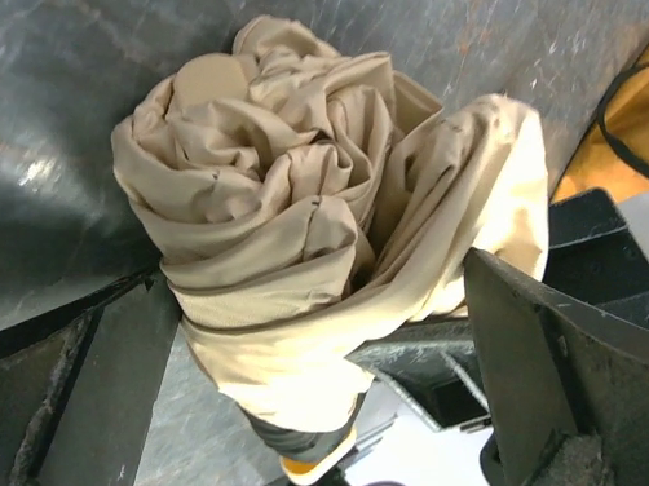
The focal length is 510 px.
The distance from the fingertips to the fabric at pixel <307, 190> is 1.6 inches.
